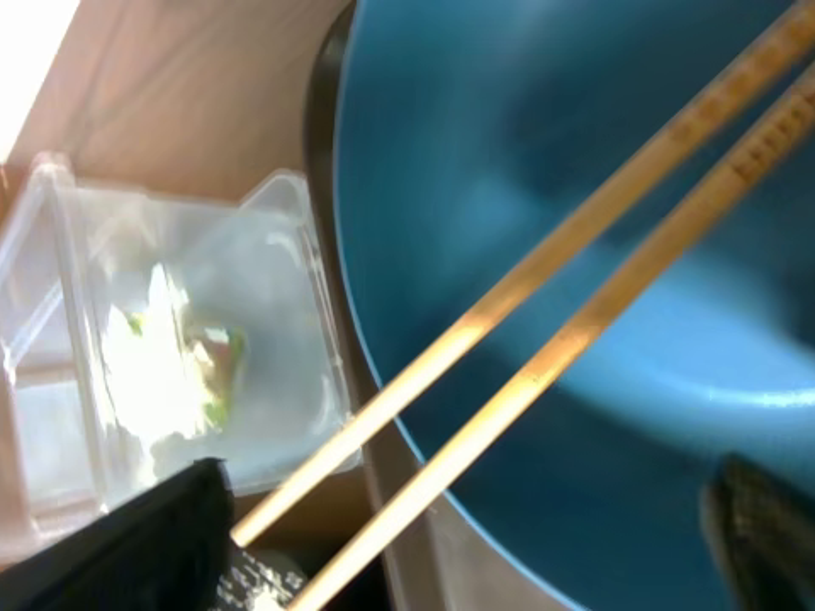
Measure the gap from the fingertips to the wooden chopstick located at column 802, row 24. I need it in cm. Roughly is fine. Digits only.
12

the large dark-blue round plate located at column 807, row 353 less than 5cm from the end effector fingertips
No

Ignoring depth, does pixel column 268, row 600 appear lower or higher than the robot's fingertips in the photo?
Lower

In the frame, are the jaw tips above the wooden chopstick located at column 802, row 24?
No

